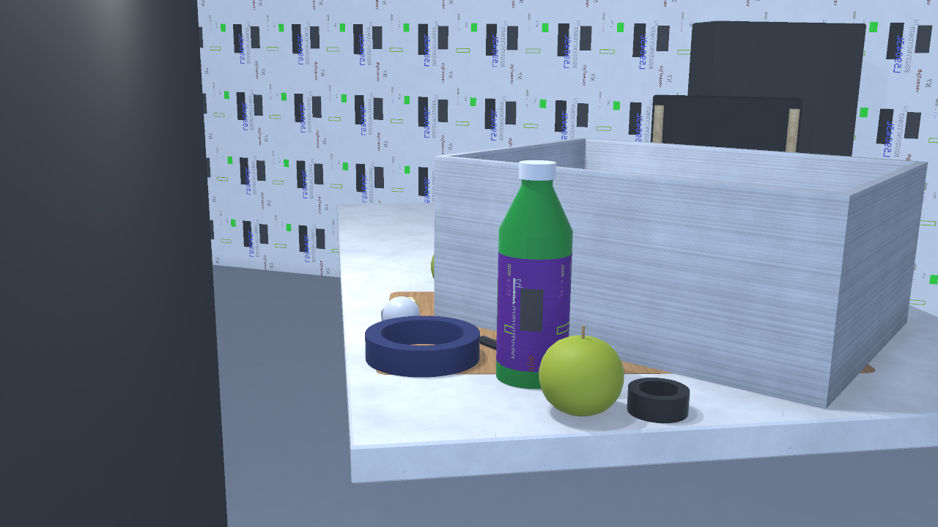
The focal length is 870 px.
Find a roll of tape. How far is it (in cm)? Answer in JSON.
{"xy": [658, 405], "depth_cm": 65.5}
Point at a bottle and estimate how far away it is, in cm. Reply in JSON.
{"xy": [532, 277], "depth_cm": 70.0}
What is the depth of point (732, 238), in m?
0.71
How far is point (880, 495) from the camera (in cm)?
195.6
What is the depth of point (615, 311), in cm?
78.6
